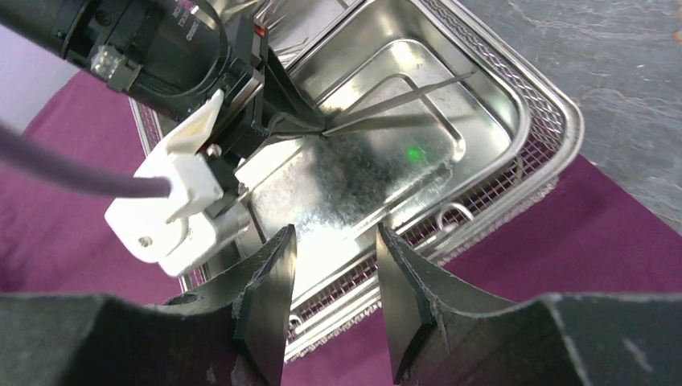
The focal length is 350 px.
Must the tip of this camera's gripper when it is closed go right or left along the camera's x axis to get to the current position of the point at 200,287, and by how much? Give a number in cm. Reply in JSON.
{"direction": "left", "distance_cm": 3.2}

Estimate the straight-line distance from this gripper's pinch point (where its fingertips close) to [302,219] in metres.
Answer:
0.142

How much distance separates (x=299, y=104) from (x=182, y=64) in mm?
106

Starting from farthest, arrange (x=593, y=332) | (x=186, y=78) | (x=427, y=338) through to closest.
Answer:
(x=186, y=78) → (x=427, y=338) → (x=593, y=332)

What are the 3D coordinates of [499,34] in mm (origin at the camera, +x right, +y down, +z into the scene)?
(118, -118, 255)

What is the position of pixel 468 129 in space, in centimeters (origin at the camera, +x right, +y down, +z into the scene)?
(9.1, -4.5, 24.3)

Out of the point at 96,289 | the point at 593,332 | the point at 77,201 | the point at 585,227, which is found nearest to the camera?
the point at 593,332

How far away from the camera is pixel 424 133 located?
260mm

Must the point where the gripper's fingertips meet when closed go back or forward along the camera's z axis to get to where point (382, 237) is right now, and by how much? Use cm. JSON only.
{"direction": "back", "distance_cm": 2.3}

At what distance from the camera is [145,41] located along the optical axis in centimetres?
16.4

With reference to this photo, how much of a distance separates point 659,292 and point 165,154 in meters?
0.247

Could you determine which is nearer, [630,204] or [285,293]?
[285,293]

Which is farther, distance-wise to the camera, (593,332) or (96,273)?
(96,273)

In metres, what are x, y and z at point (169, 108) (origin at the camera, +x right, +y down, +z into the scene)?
(-0.092, -0.047, 0.187)

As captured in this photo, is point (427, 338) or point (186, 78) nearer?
point (427, 338)

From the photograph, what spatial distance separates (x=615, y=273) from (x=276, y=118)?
208 mm

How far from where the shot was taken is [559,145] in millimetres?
158

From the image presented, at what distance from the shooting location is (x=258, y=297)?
0.076 meters

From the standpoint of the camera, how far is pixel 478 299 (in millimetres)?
73

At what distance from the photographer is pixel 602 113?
0.696ft

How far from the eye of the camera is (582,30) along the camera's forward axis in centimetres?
22.9

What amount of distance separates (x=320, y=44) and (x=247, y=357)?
9.91 inches

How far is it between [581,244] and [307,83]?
0.752 feet

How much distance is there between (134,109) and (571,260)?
36.2 centimetres

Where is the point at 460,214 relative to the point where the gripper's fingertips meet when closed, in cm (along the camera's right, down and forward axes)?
(6.2, -0.7, 2.4)

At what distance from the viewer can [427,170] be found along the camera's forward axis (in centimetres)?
25.2

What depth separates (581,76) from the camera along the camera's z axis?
223 mm
